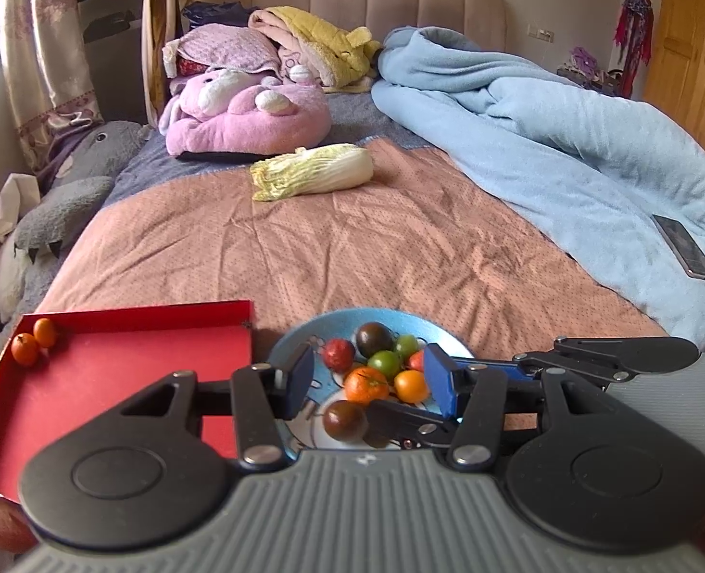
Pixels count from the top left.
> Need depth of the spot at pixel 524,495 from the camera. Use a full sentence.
The camera is separated from the spot at pixel 524,495 by 4.6 centimeters.
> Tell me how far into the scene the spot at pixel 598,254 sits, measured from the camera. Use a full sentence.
In camera coordinates, the spot at pixel 598,254 has a depth of 42.8 centimeters.
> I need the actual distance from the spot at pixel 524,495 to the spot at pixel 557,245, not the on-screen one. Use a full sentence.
Measured in 3D, the distance from the spot at pixel 524,495 to the spot at pixel 557,245 is 55.3 centimeters.
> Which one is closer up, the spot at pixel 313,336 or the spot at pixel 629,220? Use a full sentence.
Between the spot at pixel 313,336 and the spot at pixel 629,220, the lens is nearest to the spot at pixel 313,336.
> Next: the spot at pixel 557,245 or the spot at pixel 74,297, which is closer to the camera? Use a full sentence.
In the comparison between the spot at pixel 557,245 and the spot at pixel 74,297, the closer to the camera is the spot at pixel 74,297.
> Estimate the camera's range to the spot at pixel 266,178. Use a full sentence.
The distance from the camera to the spot at pixel 266,178 is 57.3 centimeters.
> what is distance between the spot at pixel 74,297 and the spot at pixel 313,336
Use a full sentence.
From the spot at pixel 74,297 to the spot at pixel 313,336 it is 34.3 centimeters.
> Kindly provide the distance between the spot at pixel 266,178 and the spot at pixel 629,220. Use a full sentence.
The distance separating the spot at pixel 266,178 and the spot at pixel 629,220 is roughly 60.7 centimeters.
